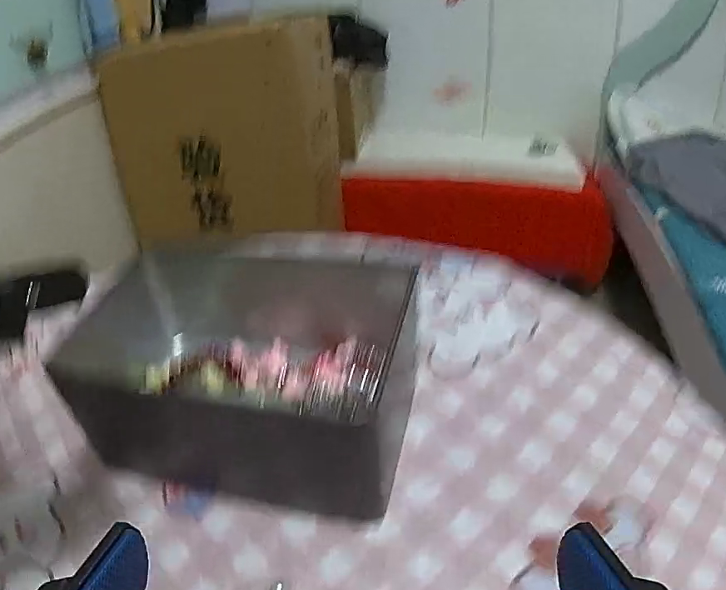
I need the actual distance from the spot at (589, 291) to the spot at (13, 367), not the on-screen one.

Roughly 152.0cm.

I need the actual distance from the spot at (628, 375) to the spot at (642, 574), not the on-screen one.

Roughly 11.5cm.

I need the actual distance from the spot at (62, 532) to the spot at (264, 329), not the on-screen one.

Roughly 14.6cm.

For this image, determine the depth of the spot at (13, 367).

28.6cm from the camera.

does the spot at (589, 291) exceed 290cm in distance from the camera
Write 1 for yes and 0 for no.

0

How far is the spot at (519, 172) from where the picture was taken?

I'd estimate 134.4cm.

